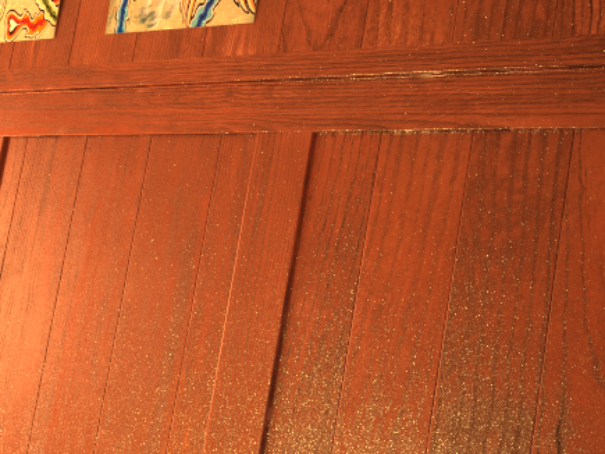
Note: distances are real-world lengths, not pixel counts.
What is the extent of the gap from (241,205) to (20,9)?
0.79 metres

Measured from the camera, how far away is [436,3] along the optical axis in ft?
7.02

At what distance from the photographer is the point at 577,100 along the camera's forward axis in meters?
1.97

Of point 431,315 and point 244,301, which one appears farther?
point 244,301

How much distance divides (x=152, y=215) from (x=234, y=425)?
477 millimetres

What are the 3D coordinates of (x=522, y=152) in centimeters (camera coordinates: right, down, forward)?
(36, -12, 201)

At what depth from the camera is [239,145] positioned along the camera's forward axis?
233cm

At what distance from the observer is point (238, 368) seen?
2197mm

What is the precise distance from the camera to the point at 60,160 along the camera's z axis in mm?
2584

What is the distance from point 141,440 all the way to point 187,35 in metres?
0.80

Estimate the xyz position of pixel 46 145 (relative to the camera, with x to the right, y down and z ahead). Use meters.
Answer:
(-0.55, -0.17, 2.62)

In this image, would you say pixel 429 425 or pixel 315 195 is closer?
pixel 429 425

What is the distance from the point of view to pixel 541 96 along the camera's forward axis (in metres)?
2.00

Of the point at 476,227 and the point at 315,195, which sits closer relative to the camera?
the point at 476,227

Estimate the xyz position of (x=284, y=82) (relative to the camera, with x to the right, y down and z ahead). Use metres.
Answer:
(-0.03, -0.27, 2.30)

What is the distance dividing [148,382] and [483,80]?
2.75 ft

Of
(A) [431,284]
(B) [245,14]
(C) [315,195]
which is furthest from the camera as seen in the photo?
(B) [245,14]

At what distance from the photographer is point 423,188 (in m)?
2.09

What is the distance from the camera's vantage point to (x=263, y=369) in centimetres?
217

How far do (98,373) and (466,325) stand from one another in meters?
0.79

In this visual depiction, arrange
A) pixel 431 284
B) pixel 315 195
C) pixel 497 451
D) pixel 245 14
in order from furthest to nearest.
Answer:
pixel 245 14 → pixel 315 195 → pixel 431 284 → pixel 497 451

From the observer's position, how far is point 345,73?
7.24 ft

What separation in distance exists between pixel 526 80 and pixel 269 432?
29.2 inches
